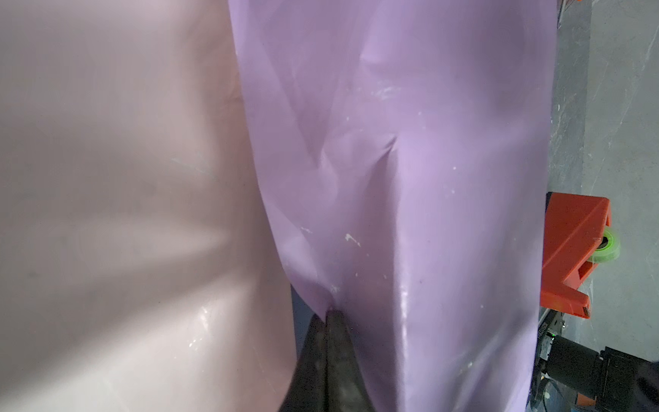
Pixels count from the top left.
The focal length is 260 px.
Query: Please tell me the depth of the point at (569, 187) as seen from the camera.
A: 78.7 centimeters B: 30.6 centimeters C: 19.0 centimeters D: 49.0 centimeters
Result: D: 49.0 centimeters
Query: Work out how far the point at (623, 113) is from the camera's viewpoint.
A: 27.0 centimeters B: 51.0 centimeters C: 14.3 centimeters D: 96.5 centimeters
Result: B: 51.0 centimeters
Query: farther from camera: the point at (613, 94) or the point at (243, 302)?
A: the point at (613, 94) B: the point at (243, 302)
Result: A: the point at (613, 94)
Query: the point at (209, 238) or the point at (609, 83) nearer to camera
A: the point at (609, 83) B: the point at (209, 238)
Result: B: the point at (209, 238)
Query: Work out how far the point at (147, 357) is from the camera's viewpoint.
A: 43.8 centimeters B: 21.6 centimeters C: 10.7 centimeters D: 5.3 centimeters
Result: C: 10.7 centimeters
